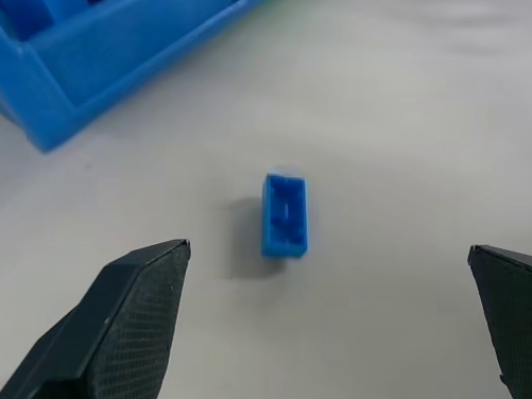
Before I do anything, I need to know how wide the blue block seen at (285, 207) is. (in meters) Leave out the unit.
0.018

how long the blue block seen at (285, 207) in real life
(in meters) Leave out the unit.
0.033

